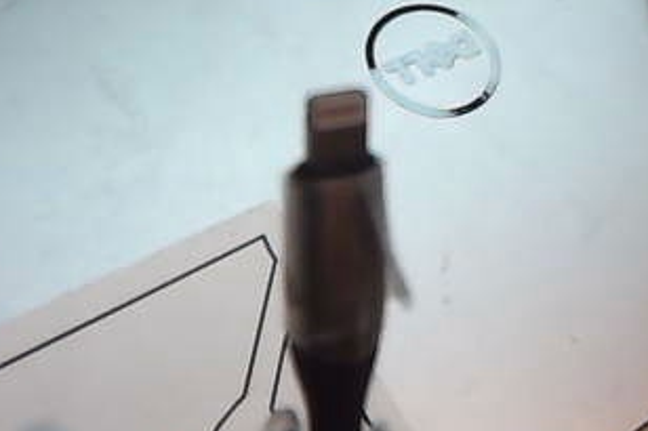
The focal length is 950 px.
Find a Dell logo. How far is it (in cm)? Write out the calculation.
Location: (434, 62)
Edges: (367, 60), (499, 60)
Size in the image = 499 − 367 = 132 px
Real size ≈ 4.0 cm
Distance from the camera = focal length × real size ÷ size in the image = 950 × 4.0 ÷ 132 = 28.8 cm
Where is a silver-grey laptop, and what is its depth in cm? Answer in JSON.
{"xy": [22, 76], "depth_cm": 25.1}
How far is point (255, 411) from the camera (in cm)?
21.5
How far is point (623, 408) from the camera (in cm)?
23.4
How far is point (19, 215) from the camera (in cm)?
22.9
